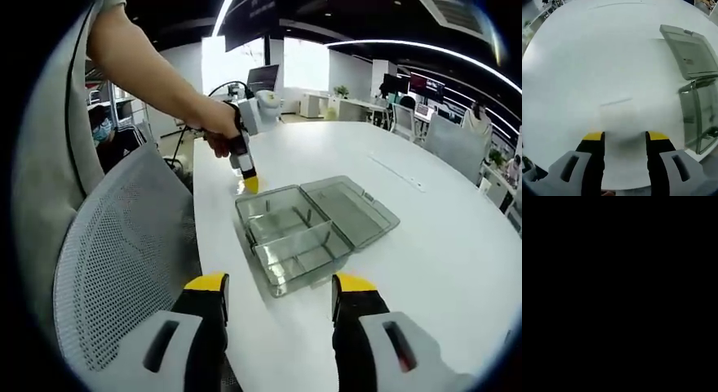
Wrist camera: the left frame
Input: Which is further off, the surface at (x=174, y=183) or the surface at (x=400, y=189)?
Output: surface at (x=400, y=189)
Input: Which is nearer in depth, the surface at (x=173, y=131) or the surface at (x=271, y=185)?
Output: surface at (x=271, y=185)
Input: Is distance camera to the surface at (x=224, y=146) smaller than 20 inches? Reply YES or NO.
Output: YES
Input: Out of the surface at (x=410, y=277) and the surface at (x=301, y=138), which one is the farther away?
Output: surface at (x=301, y=138)
